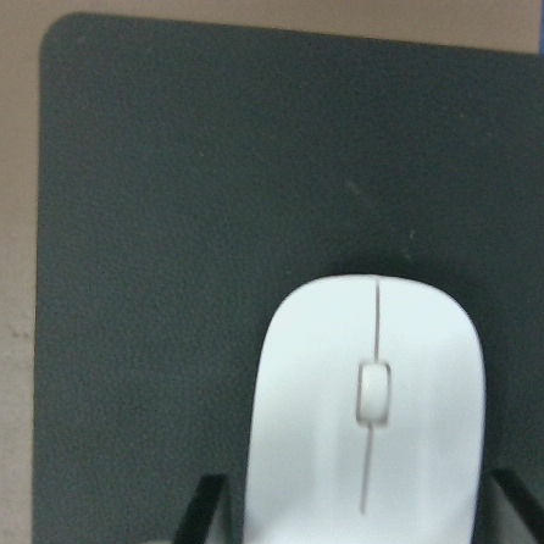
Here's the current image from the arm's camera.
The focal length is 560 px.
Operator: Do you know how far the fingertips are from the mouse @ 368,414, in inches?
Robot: 1.6 in.
